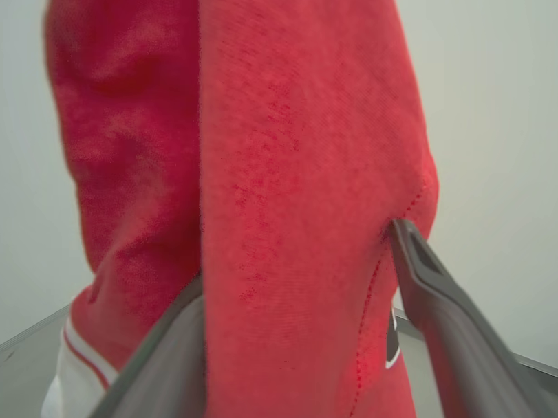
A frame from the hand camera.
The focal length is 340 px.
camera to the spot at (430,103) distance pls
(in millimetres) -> 512
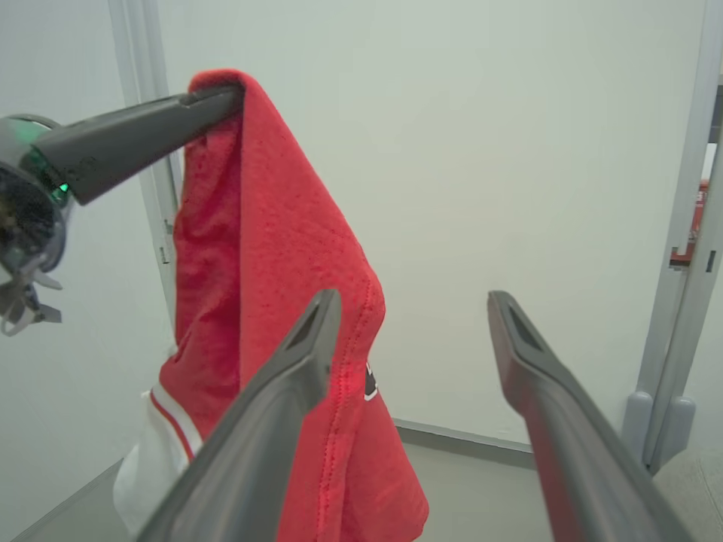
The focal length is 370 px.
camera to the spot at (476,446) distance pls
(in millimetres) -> 816
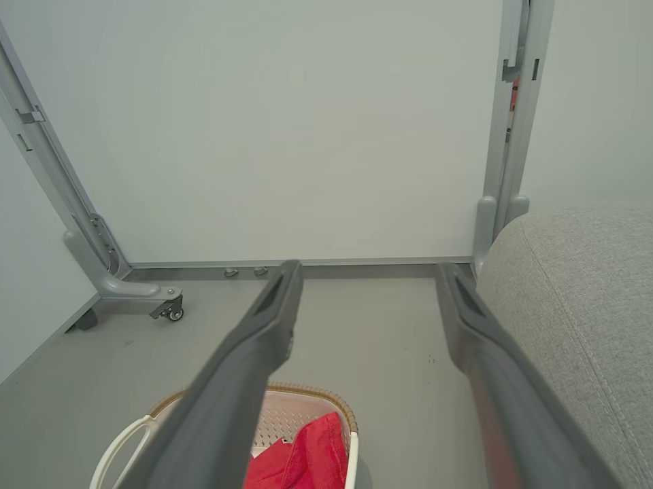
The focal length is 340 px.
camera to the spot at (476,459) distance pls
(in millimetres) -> 475
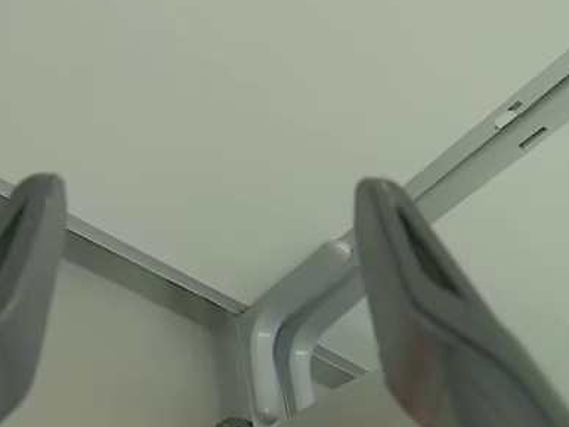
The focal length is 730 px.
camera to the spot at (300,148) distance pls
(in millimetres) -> 800
